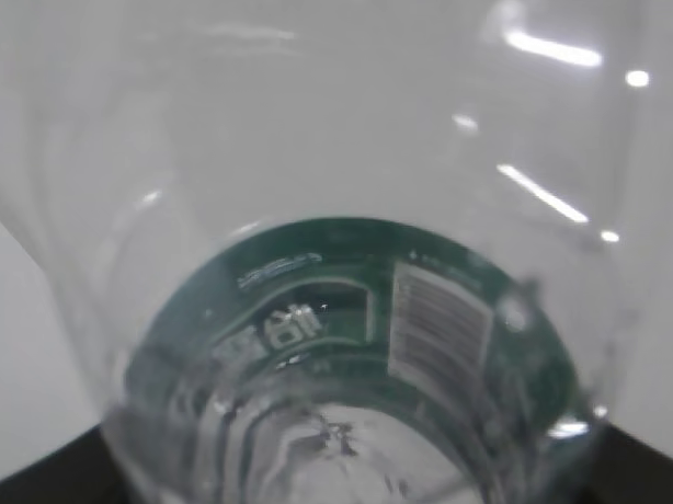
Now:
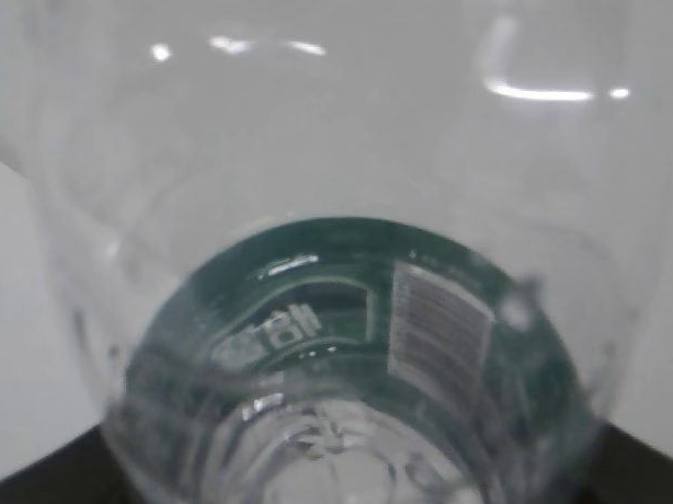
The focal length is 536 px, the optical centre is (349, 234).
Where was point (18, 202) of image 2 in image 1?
out of view
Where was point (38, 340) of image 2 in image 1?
out of view
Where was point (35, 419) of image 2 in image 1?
out of view
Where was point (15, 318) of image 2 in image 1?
out of view
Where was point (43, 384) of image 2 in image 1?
out of view
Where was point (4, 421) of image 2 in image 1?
out of view
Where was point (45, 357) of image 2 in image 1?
out of view
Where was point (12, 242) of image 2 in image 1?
out of view
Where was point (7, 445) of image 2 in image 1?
out of view
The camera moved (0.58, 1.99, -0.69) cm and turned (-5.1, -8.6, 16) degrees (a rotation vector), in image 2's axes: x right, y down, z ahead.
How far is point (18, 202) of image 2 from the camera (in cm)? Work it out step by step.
Same point in image 1: out of view, so can't triangulate
Depth by eye ~ 41.4 cm
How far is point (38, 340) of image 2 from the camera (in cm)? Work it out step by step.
Same point in image 1: out of view, so can't triangulate
Depth by eye ~ 32.7 cm
